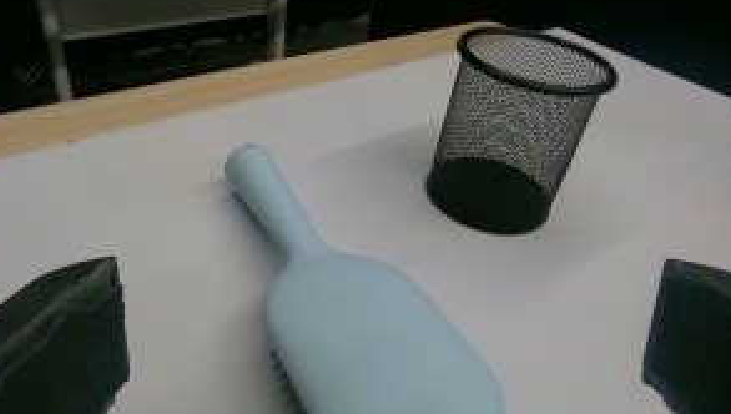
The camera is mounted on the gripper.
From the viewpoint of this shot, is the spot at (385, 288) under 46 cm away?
yes

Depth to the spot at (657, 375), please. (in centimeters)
~8.9 cm

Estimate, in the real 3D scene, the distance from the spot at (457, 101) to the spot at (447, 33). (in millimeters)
~408 mm

